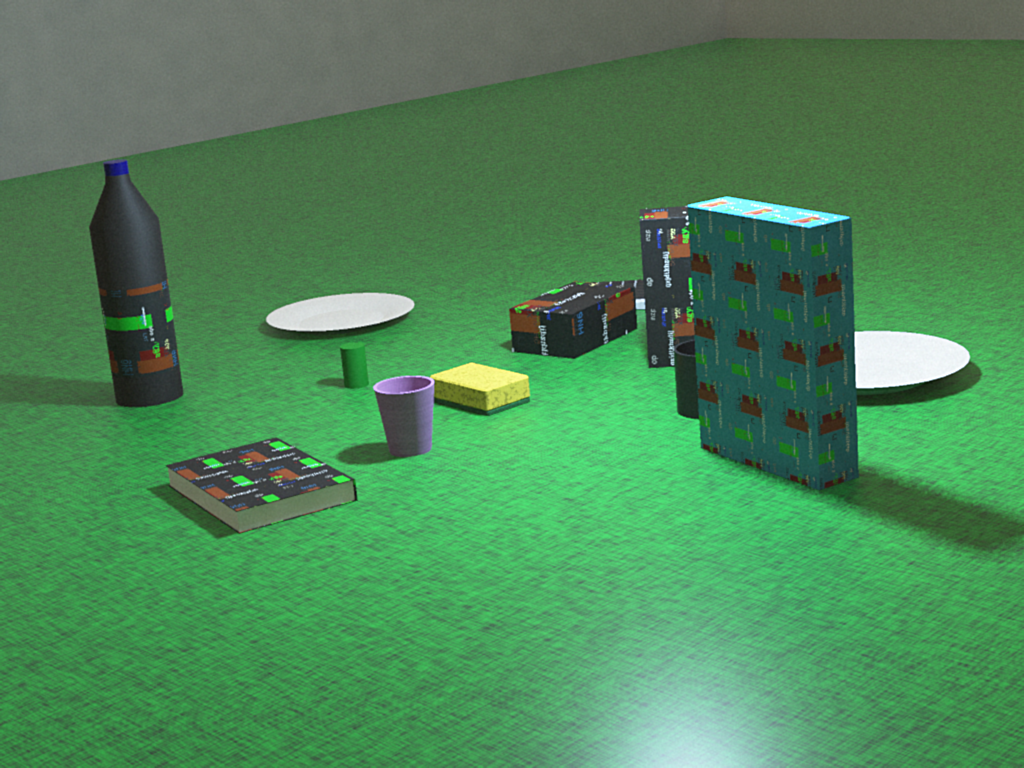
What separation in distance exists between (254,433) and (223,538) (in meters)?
0.35

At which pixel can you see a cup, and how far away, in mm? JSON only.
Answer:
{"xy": [406, 414], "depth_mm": 1923}

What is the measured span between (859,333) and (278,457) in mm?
769

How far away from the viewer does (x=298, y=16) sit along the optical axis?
15.857ft

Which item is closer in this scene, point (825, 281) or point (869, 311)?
point (825, 281)

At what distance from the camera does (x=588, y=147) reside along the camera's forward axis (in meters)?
4.00

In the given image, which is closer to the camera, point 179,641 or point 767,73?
point 179,641

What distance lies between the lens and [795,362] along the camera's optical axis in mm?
1721

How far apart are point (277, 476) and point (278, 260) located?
1.26m

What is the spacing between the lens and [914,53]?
5.24 meters

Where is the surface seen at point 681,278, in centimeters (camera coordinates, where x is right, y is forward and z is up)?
(21.2, 216.9, 13.2)

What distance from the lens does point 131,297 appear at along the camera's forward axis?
7.176 feet

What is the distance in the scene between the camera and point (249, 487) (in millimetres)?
1813

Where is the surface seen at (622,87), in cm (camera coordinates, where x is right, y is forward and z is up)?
(32.1, 503.3, 86.0)

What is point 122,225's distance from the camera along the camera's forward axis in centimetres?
216.4

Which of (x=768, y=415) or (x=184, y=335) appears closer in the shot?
(x=768, y=415)

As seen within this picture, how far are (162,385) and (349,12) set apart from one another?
292.8 centimetres

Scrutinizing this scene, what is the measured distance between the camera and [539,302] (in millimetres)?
2334
